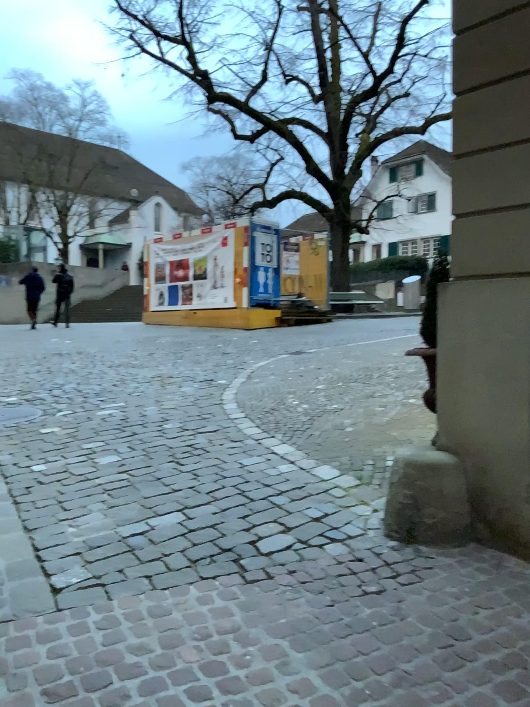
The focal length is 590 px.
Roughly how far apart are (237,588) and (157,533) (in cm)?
68

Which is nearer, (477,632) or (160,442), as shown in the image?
(477,632)

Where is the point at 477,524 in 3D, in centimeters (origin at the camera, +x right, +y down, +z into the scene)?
(112, 94, 308)

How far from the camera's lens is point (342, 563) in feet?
9.24

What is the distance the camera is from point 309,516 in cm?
338

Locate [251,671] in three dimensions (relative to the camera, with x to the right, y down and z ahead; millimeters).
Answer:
(-44, 1122, 2021)

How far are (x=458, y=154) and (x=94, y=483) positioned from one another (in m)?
2.92

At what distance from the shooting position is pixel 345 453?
4469 millimetres

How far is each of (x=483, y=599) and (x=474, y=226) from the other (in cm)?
179

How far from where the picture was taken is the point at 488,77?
2.94 meters

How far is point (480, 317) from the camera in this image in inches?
119

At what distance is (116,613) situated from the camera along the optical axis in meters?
2.33

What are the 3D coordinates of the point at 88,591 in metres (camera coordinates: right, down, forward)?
(-0.75, 1.04, 2.49)

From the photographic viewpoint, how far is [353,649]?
2158 mm

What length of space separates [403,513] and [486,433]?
61 centimetres

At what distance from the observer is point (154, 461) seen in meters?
4.25

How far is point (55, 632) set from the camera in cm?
218

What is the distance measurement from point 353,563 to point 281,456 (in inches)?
66.9

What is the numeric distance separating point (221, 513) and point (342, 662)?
140 cm
